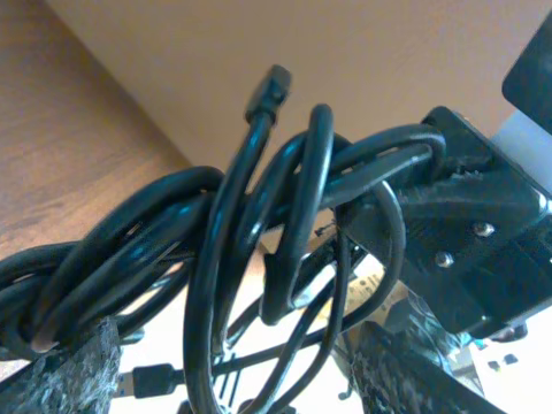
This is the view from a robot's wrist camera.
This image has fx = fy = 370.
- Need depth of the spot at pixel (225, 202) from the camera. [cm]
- approx. 8.9 cm
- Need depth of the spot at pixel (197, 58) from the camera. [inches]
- approx. 30.3 in
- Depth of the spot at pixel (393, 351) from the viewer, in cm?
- approx. 7.9 cm
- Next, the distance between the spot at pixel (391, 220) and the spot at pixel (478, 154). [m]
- approx. 0.066 m
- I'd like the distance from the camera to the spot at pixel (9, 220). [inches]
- approx. 17.1 in
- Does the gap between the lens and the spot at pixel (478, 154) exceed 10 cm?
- yes
